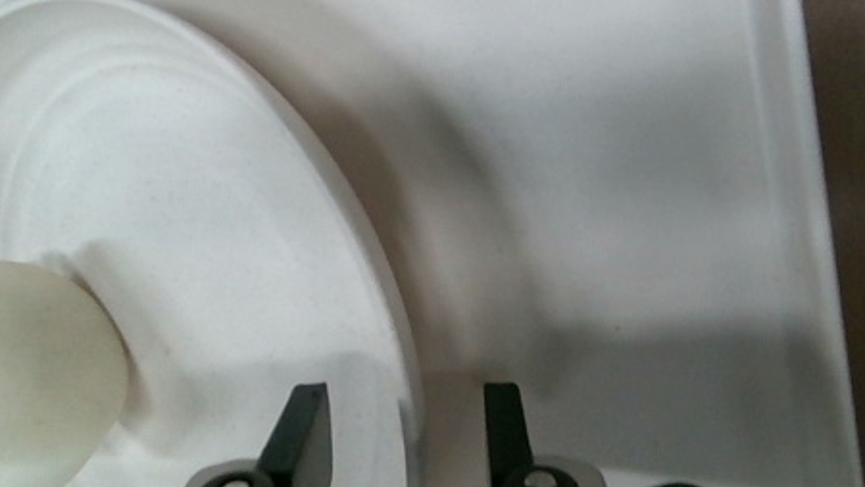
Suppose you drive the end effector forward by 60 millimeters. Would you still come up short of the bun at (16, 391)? no
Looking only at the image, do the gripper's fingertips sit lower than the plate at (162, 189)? Yes.
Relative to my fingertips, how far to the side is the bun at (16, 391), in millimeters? It comes to 101 millimeters to the left.
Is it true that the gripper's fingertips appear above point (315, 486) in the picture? Yes.
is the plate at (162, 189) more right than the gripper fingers no
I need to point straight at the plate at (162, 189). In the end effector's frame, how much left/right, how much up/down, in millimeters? Move the gripper 66 millimeters to the left and 46 millimeters up.
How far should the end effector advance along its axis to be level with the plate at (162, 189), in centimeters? Roughly 4.1 centimeters ahead of the tips.
